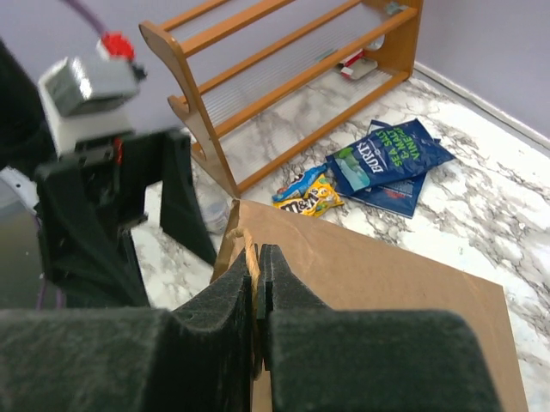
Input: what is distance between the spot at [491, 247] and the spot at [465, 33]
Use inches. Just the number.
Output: 17
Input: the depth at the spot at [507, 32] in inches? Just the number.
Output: 23
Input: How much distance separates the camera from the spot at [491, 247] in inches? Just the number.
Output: 19
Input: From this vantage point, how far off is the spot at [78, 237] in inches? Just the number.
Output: 9
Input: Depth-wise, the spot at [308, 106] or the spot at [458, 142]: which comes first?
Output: spot at [458, 142]
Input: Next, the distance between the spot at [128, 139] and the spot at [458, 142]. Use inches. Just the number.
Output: 23
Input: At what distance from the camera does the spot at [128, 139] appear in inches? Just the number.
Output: 10
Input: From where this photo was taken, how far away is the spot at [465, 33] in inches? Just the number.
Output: 26
